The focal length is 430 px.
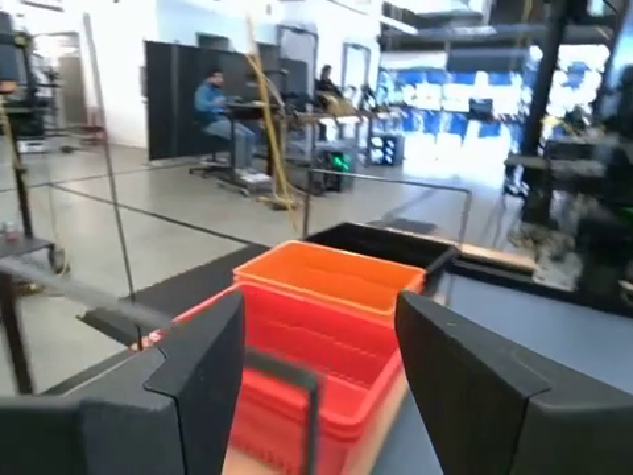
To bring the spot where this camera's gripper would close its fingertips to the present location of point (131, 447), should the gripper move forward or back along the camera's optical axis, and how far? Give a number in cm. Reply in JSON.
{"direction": "back", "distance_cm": 6.4}

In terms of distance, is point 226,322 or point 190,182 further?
point 190,182

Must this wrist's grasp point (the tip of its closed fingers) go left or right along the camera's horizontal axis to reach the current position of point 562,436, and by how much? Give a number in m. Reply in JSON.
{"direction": "right", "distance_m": 0.029}

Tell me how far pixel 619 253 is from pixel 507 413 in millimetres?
696

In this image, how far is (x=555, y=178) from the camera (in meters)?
0.507

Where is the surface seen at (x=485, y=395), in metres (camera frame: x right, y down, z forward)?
(0.026, 0.025, 0.069)

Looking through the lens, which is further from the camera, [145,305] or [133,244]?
[133,244]

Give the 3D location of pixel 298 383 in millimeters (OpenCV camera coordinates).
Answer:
(-7, 53, 154)

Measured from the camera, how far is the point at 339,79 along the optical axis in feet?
15.807

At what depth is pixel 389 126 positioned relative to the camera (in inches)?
184.69

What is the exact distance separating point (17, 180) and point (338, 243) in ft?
8.704

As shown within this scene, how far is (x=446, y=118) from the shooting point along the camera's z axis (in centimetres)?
452.5

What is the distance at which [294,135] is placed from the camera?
461.4 centimetres

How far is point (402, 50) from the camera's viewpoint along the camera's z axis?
4.630m

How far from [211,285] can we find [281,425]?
7.300 feet

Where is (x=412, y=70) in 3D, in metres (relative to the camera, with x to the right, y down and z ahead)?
(0.982, -1.734, 4.544)

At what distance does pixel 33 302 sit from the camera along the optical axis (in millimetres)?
2052

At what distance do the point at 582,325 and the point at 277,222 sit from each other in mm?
3026

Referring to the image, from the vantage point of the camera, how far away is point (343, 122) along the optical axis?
4.615m

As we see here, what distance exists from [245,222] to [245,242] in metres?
0.467

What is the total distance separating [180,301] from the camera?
2179 millimetres

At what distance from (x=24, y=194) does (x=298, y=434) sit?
2908mm

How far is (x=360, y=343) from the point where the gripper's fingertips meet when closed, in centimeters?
22.5

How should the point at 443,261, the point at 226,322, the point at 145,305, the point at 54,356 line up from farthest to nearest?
the point at 145,305 > the point at 54,356 > the point at 443,261 > the point at 226,322

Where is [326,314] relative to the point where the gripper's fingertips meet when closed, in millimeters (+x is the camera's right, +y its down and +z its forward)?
(7, 40, 226)

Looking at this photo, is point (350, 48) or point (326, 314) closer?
point (326, 314)

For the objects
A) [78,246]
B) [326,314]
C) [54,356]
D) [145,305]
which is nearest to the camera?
[326,314]
